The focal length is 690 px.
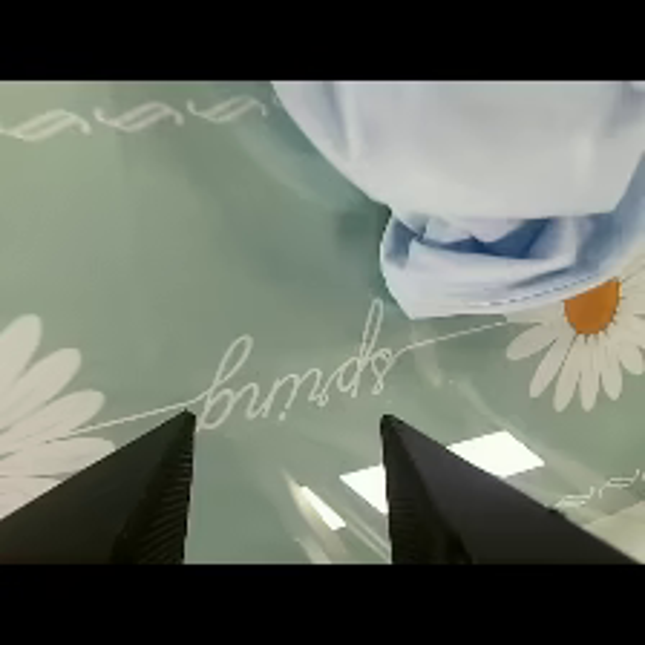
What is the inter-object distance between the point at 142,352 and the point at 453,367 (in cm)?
15.1

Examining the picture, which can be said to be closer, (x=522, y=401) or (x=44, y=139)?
(x=44, y=139)

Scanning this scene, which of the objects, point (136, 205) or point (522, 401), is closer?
point (136, 205)

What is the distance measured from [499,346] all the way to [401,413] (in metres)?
0.064

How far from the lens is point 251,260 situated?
0.286 metres

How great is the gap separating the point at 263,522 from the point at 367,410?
2.72 inches

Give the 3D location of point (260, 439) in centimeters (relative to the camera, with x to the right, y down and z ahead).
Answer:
(-1.7, 4.6, 30.1)

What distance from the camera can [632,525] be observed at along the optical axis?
1.368 ft

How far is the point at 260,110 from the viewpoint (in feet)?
0.912

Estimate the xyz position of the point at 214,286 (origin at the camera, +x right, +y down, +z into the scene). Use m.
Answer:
(-0.035, -0.019, 0.281)

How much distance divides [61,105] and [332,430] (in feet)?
0.572

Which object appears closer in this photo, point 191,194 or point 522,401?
point 191,194

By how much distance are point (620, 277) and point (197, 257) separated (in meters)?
0.236

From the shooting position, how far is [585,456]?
38.9cm

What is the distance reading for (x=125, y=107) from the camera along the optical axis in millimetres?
256

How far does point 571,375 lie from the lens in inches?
14.67

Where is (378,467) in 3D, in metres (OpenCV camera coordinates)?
(0.037, 0.064, 0.330)

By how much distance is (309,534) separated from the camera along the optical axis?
321 millimetres

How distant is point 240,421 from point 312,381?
1.44 inches

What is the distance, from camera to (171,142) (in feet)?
0.871

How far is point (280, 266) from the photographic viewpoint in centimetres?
29.2
